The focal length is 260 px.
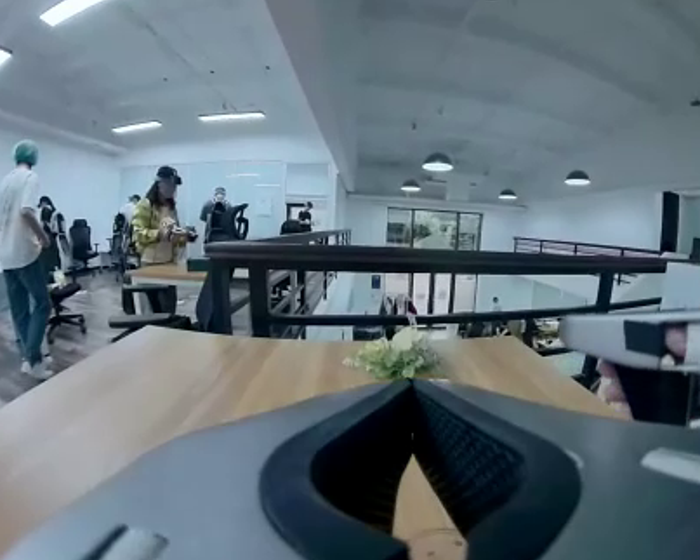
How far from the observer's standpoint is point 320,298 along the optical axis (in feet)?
10.966

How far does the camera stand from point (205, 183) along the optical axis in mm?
5191

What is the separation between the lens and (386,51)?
2.927 meters

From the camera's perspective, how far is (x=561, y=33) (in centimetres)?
168.6

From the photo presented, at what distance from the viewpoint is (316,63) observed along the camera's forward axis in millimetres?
1485

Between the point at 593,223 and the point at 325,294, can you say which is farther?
the point at 593,223

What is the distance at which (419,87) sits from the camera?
370.2 cm

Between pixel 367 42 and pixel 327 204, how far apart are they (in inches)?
123.22

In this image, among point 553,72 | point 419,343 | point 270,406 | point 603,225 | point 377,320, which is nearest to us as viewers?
point 270,406

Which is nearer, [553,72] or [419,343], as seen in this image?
[419,343]

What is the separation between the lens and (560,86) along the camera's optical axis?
263.1 centimetres

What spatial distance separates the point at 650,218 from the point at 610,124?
7.369 feet

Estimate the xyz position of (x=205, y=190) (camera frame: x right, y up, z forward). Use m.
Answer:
(-3.070, 1.777, 5.207)

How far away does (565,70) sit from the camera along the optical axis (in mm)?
2270

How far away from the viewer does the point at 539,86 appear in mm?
2828

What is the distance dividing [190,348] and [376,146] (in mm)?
6570

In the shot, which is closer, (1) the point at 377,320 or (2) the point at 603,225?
(1) the point at 377,320

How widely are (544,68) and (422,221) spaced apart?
4397 mm

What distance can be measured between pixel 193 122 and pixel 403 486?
675.7 centimetres

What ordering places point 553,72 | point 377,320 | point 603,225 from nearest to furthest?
point 377,320 < point 553,72 < point 603,225

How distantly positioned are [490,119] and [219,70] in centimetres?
520.4

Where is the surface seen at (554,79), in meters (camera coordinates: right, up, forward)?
(2.999, 3.135, 2.533)

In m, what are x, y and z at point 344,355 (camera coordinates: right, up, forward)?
(-0.017, -0.196, 0.683)
